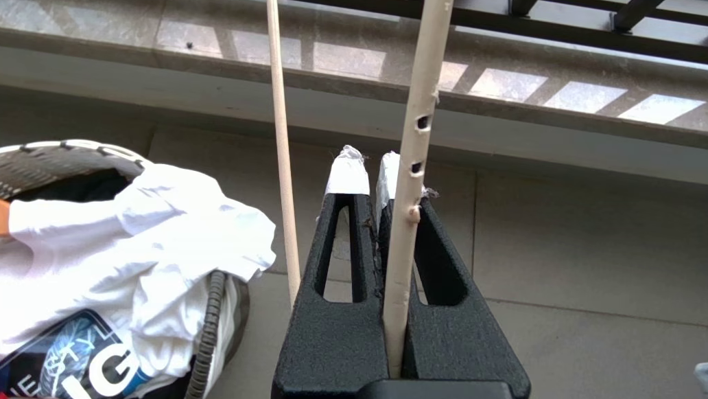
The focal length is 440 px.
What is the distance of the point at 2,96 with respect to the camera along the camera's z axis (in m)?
0.723

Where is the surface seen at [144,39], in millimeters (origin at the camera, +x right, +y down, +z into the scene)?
(-254, -194, 523)

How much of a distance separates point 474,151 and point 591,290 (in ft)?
1.032

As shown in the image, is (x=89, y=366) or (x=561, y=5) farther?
(x=561, y=5)

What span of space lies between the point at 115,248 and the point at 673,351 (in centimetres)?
85.5

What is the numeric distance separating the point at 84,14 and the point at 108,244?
30.9cm

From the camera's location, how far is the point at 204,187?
407 mm

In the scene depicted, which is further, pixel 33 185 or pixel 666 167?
pixel 666 167

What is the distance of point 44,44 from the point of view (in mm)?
528

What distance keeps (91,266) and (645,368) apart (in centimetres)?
82.8

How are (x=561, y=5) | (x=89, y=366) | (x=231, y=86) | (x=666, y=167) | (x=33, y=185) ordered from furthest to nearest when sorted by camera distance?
(x=666, y=167), (x=231, y=86), (x=561, y=5), (x=33, y=185), (x=89, y=366)

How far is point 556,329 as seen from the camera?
76.4 cm

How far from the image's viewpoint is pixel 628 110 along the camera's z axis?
567mm

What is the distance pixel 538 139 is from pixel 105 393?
0.622 m

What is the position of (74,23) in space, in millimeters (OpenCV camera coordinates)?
(-340, -214, 518)

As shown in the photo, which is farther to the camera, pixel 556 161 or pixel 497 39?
pixel 556 161

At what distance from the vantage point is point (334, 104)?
2.026ft

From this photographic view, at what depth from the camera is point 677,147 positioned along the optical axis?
25.53 inches

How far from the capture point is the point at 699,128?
570 millimetres

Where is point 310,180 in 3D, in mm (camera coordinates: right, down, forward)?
(-77, -34, 780)

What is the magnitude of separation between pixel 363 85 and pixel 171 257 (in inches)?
11.91

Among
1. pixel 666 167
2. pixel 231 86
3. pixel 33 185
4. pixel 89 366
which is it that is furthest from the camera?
pixel 666 167

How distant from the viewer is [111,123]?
765 millimetres
